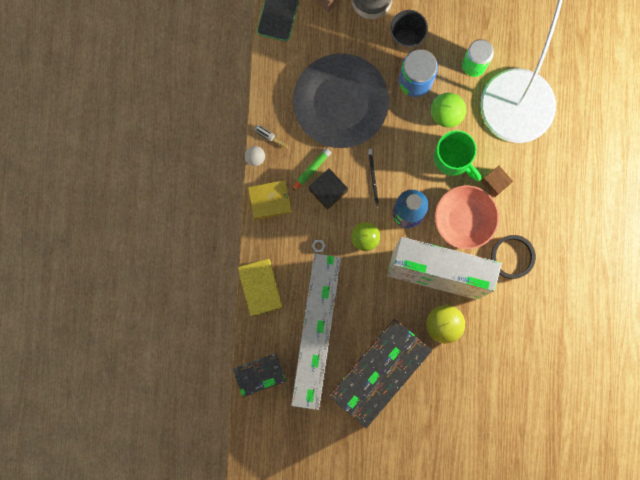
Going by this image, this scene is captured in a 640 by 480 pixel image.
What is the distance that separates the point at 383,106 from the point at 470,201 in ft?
0.901

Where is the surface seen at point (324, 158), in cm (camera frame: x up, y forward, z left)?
(17.4, 299.0, -1.0)

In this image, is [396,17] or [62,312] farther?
[62,312]

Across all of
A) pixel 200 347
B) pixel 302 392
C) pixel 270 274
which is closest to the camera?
pixel 302 392

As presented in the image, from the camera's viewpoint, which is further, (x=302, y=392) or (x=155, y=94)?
(x=155, y=94)

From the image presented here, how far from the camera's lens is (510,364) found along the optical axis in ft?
9.718

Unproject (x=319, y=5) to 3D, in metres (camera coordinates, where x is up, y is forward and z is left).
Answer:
(0.507, 3.034, 0.001)

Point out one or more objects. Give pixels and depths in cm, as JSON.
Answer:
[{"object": "block", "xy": [497, 181], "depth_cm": 294.2}, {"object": "plate", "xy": [341, 100], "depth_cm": 301.2}]

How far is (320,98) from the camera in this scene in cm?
301.2

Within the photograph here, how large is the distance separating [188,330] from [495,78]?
3.941ft

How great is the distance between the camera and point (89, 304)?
3.763 m

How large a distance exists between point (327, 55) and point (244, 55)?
33.83 inches

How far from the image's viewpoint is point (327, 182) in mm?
2940

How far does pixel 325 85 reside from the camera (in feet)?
9.892

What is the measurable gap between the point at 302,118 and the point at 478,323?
57.4cm

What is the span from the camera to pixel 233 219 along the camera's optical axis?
378.5cm

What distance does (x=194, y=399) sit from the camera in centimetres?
373.9

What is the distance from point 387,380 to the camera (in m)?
2.862
